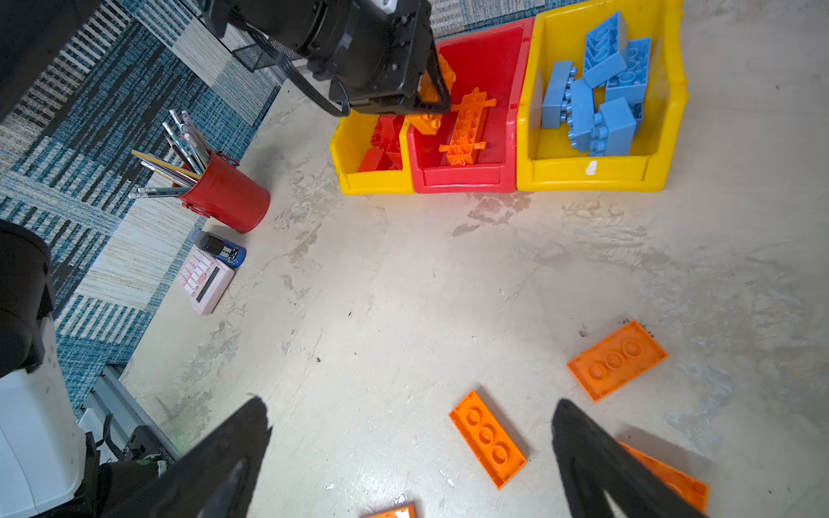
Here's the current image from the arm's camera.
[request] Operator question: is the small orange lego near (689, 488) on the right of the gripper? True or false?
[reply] true
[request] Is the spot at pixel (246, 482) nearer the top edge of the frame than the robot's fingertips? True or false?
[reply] false
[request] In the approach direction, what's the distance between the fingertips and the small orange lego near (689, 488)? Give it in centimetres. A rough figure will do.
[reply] 5 cm
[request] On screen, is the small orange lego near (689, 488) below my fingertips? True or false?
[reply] true
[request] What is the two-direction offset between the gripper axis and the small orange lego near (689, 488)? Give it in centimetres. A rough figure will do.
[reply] right: 18 cm, then down: 13 cm
